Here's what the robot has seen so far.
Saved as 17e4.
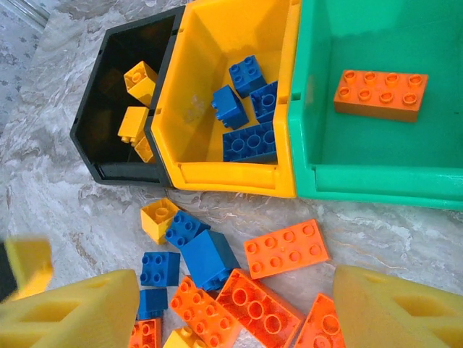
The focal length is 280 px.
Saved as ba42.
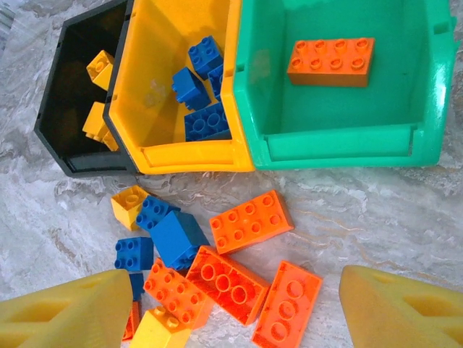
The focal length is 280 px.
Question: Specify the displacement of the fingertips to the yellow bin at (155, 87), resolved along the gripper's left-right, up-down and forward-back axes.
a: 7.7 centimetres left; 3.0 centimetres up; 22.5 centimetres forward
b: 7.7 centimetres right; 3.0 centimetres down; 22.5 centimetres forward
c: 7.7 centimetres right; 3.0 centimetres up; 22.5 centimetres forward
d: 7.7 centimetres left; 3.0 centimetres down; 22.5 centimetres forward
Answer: a

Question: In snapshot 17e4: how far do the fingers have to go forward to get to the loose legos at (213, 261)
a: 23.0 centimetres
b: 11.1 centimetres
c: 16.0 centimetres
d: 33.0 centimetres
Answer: b

